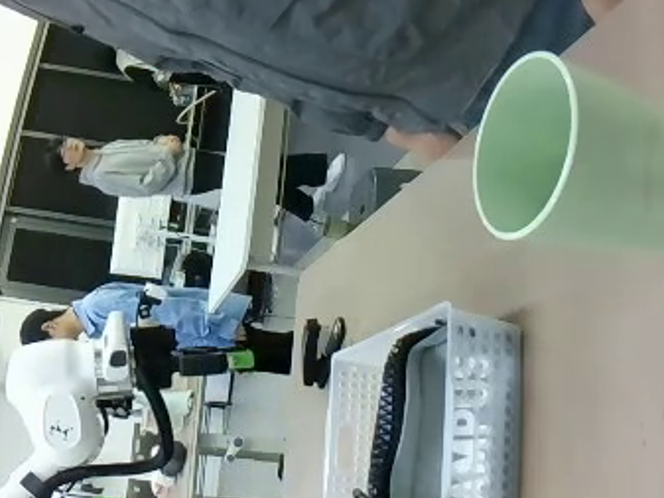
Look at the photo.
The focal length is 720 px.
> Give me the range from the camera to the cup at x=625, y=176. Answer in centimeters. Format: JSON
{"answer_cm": 29.0}
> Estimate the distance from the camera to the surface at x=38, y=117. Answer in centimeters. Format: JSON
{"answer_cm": 519.5}
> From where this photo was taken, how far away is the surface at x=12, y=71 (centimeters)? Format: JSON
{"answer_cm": 479.3}
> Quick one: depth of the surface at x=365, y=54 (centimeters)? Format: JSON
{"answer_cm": 64.9}
